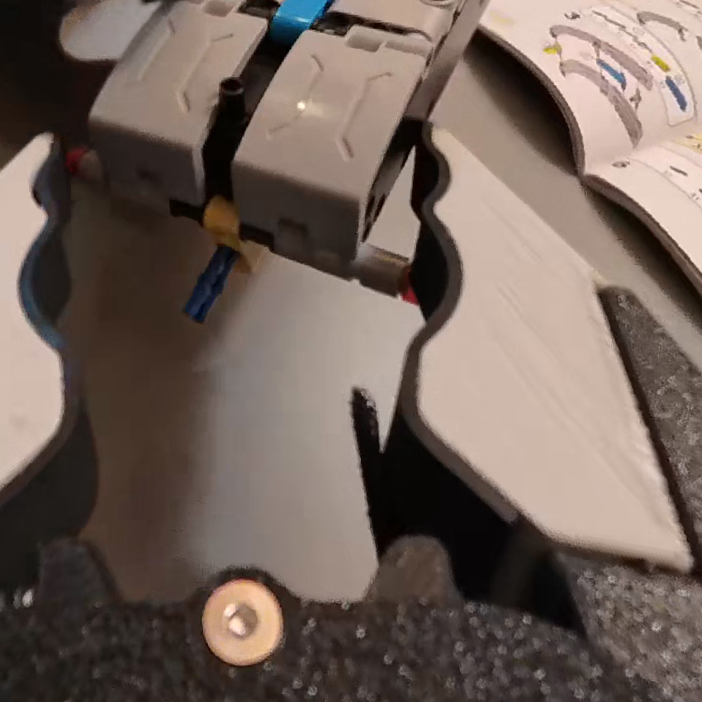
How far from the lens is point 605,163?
10.92 inches

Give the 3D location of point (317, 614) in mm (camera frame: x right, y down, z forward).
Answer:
(-3, 20, 59)

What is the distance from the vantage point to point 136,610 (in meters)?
0.057

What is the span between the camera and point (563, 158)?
0.277 metres

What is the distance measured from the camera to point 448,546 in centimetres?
7.9

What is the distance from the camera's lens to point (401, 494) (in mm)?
85

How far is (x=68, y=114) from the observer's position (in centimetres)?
21.4

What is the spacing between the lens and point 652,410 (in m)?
0.082

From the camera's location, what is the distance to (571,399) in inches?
3.22

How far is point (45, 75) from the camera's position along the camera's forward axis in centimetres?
21.7
